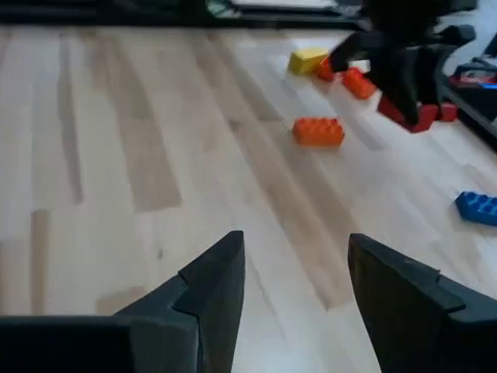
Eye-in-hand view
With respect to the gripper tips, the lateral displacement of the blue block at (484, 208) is 24.9 centimetres right.
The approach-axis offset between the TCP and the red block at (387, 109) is 30.9 centimetres.
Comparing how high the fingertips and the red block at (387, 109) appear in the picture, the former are lower.
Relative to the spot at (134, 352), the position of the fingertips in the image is higher.
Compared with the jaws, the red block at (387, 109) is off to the right.
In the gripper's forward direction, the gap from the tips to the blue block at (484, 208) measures 27.3 centimetres.
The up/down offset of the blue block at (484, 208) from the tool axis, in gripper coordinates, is 11.2 centimetres down.
